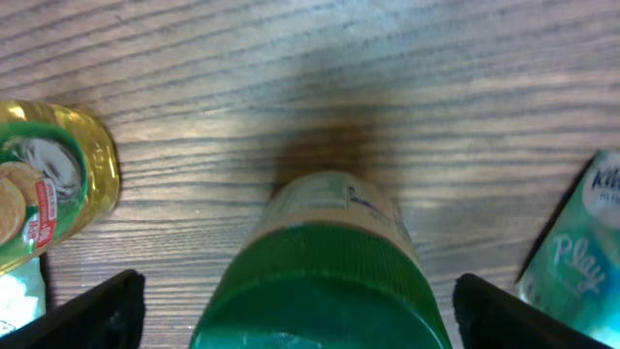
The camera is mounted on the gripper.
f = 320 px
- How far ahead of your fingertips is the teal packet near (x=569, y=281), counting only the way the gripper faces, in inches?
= 0.9
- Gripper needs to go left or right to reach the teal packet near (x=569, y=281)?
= right
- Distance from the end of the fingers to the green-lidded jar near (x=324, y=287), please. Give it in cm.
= 2.9
